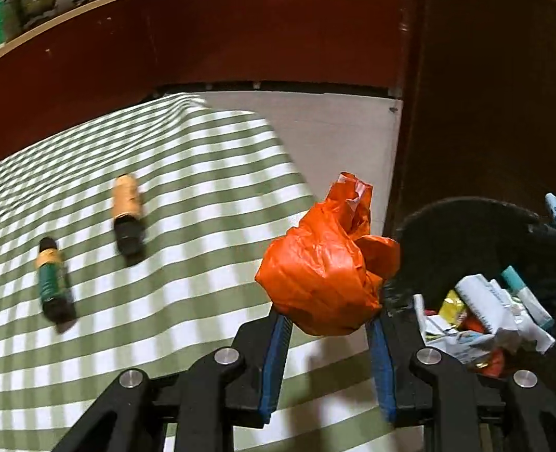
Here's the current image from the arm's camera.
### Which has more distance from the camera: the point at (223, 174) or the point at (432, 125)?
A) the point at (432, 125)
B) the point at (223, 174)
A

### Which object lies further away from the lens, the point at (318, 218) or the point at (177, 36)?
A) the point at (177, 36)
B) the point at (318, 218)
A

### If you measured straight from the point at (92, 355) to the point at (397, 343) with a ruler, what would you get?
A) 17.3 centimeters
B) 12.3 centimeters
A

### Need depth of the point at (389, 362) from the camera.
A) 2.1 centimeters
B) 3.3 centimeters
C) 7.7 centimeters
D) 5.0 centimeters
C

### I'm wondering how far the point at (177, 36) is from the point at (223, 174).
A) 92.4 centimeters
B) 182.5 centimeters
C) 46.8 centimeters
B

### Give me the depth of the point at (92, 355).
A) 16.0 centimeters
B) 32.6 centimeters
A

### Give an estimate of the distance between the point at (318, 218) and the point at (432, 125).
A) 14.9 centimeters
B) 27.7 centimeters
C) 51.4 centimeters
C

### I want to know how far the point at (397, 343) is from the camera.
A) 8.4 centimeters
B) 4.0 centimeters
A

